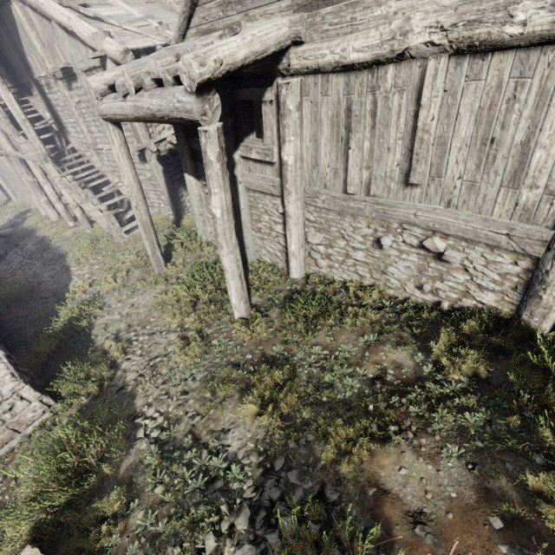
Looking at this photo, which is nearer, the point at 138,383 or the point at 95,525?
the point at 95,525

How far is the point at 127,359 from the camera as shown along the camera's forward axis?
716cm

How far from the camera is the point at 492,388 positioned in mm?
3836

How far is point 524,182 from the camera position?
3.72 meters

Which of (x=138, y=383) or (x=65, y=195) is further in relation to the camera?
(x=65, y=195)

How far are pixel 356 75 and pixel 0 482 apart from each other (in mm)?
9729

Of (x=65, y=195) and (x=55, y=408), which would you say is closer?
(x=55, y=408)

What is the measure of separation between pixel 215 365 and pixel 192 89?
5.07m

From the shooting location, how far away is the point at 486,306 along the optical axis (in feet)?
15.8

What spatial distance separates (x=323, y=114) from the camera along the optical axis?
5.30m

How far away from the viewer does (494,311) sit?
4.70 metres

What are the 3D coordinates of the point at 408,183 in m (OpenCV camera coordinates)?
(2.25, -1.61, 4.76)

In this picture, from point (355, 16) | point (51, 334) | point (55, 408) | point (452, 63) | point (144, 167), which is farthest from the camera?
point (144, 167)

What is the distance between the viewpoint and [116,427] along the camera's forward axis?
498 cm

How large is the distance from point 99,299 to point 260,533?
358 inches

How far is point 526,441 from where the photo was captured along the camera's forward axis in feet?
10.5

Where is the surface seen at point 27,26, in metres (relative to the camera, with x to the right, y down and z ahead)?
(-9.97, -10.00, 11.05)

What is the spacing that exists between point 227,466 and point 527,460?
376cm

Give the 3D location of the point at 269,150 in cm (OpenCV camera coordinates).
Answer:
(-19, -297, 649)

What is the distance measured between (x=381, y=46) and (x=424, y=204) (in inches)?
95.9

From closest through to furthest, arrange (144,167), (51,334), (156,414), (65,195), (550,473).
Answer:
(550,473) → (156,414) → (51,334) → (144,167) → (65,195)

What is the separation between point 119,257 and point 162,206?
3.28 metres

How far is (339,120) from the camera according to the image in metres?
5.13
